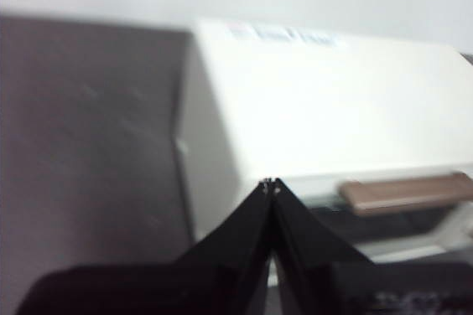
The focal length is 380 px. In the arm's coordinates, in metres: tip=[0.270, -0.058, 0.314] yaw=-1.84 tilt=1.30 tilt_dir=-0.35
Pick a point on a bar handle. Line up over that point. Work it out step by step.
Bar handle: pixel (409, 192)
Where the gripper would land: below the picture
Offset right in the picture ≈ 0.142 m
Offset up in the picture ≈ 0.128 m
Picture right, in the arm's axes = (cos(yaw), sin(yaw)) = (cos(-1.84), sin(-1.84)) = (-0.266, -0.964)
Picture up, in the arm's axes = (-sin(yaw), cos(yaw)) = (0.964, -0.266)
Move = offset right · picture right + offset up · picture up = 0.142 · (-0.266, -0.964) + 0.128 · (0.964, -0.266) = (0.086, -0.171) m
Goal = tip + move = (0.270, -0.058) + (0.086, -0.171) = (0.356, -0.229) m
Length of the move = √(0.086² + (-0.171)²) = 0.191 m
Lined up to begin with (within 0.02 m)? 0.191 ≥ 0.02, so no
